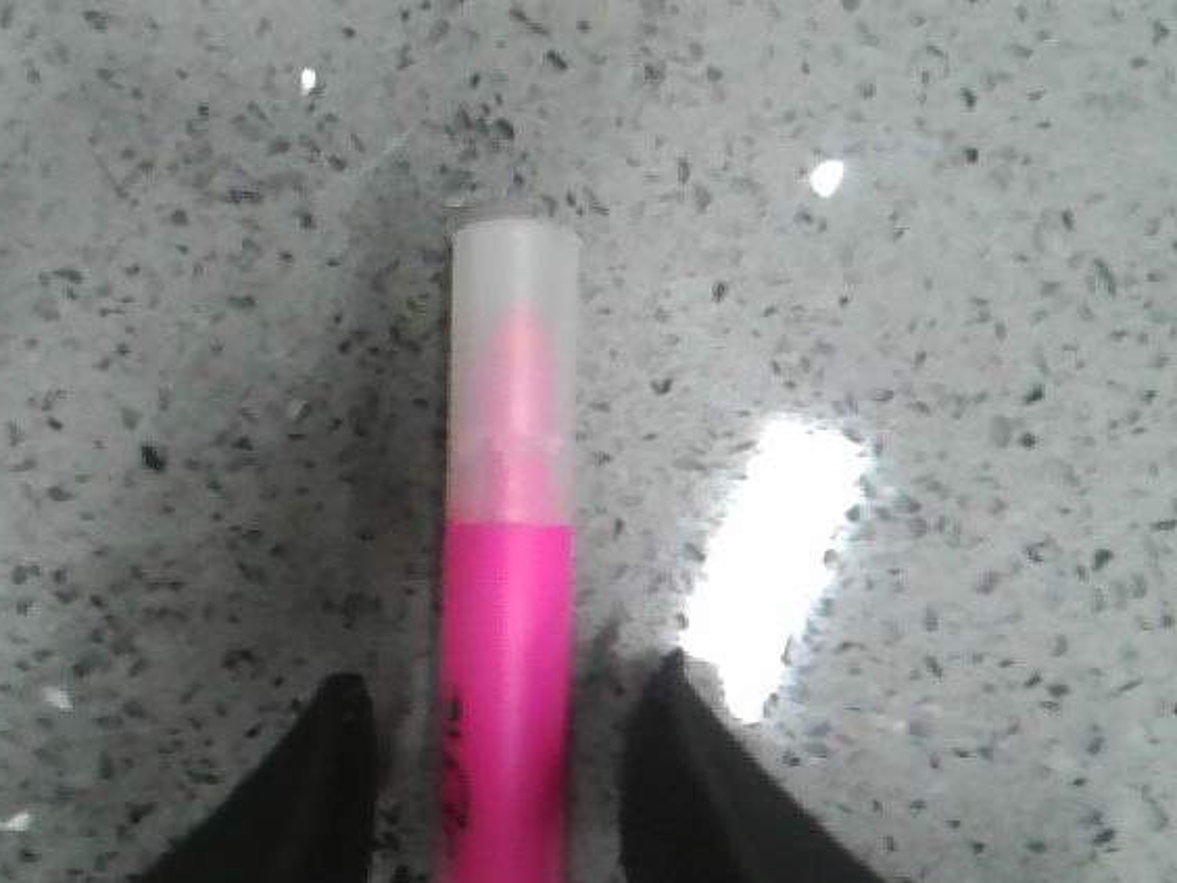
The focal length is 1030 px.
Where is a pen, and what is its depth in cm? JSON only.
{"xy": [501, 708], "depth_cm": 11.5}
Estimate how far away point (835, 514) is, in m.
0.129
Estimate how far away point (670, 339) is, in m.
0.130
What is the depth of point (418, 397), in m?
0.130
